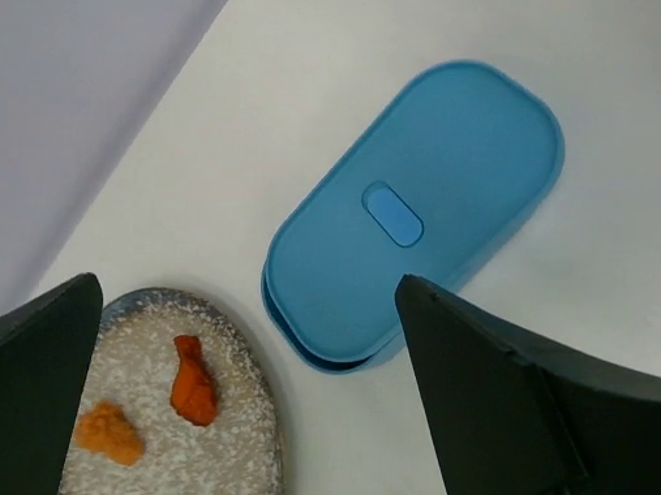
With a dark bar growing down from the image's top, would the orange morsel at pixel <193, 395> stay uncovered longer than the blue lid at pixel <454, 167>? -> Yes
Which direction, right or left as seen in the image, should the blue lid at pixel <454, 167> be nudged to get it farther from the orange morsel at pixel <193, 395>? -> Right
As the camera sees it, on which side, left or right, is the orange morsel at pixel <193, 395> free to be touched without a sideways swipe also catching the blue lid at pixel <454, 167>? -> Left
